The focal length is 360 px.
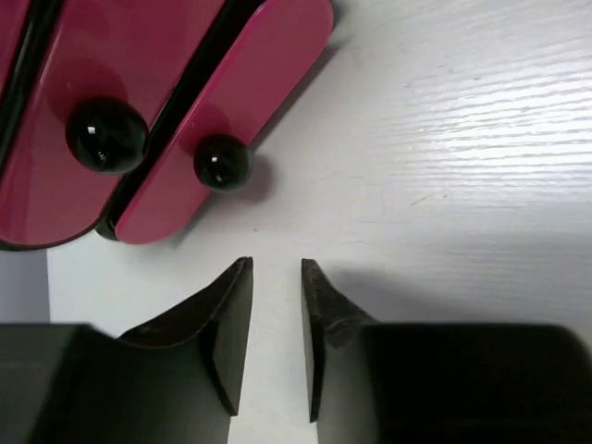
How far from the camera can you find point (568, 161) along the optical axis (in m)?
0.136

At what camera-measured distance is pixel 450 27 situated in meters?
0.157

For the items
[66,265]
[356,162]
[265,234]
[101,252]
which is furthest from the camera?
[66,265]

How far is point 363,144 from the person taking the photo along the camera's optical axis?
18.2 centimetres

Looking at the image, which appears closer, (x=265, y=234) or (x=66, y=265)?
(x=265, y=234)

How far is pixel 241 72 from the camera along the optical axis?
0.160 m

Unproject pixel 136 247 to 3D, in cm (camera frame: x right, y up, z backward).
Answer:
(-12.6, -1.8, -30.0)

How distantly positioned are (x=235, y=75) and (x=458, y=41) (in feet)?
0.321

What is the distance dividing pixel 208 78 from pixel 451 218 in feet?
0.407

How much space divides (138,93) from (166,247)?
0.151 m

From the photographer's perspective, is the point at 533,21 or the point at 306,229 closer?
the point at 533,21

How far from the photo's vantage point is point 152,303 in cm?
29.1

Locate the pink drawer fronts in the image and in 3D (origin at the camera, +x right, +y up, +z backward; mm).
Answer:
(232, 83), at (-25, 63, -161)

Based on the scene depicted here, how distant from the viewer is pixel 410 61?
6.59 inches

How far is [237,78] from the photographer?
16.0 centimetres

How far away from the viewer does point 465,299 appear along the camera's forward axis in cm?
15.9

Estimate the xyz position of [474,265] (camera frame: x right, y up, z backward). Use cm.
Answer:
(8.0, -1.7, -15.6)

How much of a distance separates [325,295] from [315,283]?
0.011 metres
